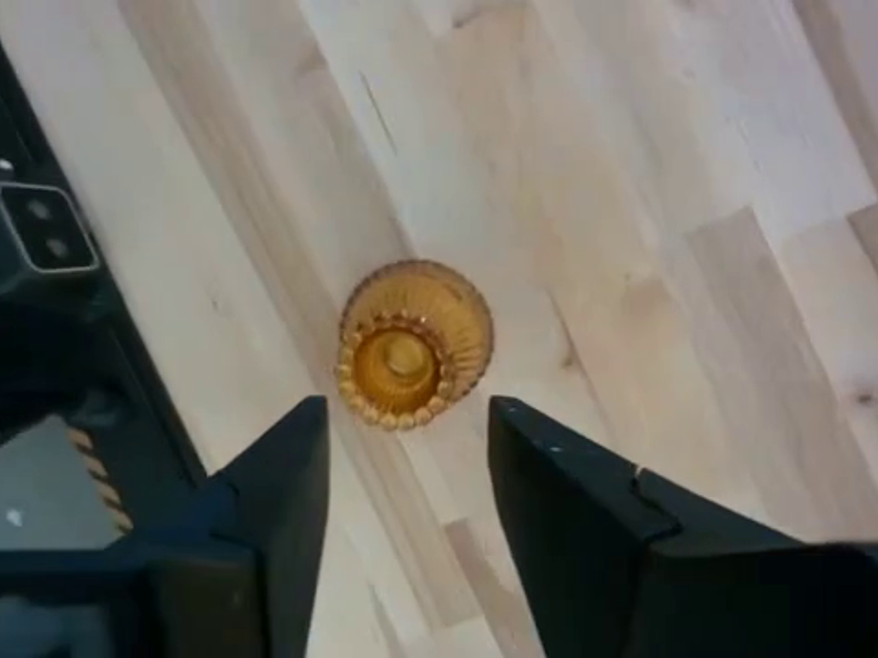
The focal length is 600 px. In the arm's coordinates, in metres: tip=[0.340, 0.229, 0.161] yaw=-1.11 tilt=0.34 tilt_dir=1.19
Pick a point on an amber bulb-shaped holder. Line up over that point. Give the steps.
Amber bulb-shaped holder: at (417, 326)
Going straight down, the gripper lands at: (459, 360)
Error right in the image ≈ -0.013 m
Error up in the image ≈ 0.011 m
Image right, in the arm's axes = (cos(yaw), sin(yaw)) = (cos(-1.11), sin(-1.11)) = (0.445, -0.896)
Image up, in the arm's axes = (-sin(yaw), cos(yaw)) = (0.896, 0.445)
Move = error right · image right + error up · image up = -0.013 · (0.445, -0.896) + 0.011 · (0.896, 0.445) = (0.004, 0.017) m
Goal = tip + move = (0.340, 0.229) + (0.004, 0.017) = (0.344, 0.246) m
Length of the move = √(0.004² + 0.017²) = 0.017 m
Already lined up (within 0.02 m)? 0.017 < 0.02, so yes
